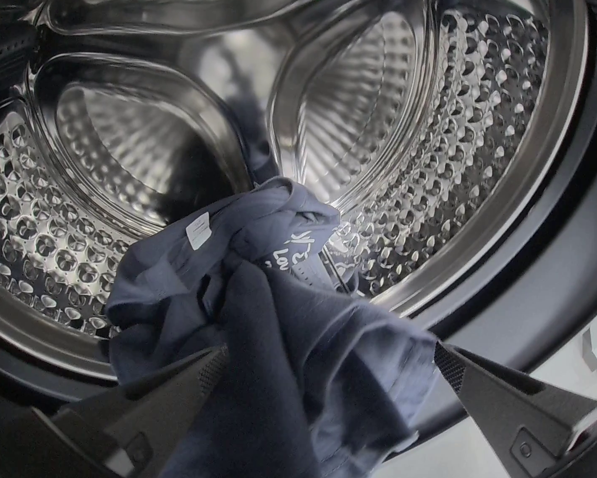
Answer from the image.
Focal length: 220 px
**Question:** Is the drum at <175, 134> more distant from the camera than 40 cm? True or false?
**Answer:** false

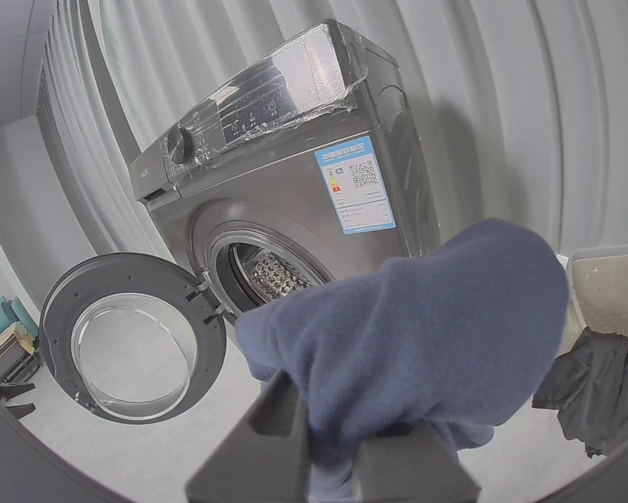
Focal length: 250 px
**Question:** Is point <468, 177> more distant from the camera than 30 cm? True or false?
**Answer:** true

